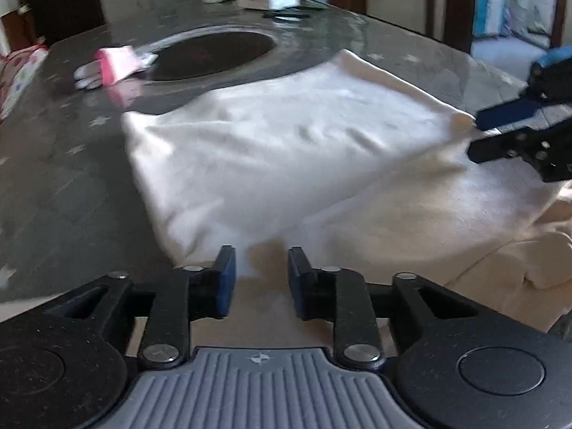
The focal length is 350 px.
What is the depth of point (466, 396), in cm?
4.1
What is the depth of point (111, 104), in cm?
40.1
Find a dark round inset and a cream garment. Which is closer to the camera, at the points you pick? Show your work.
Dark round inset: at (222, 51), depth ≈ 52.1 cm
Cream garment: at (337, 160), depth ≈ 25.4 cm
Comparison: 25.4 < 52.1
Closer: cream garment
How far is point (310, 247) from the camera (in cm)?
18.5
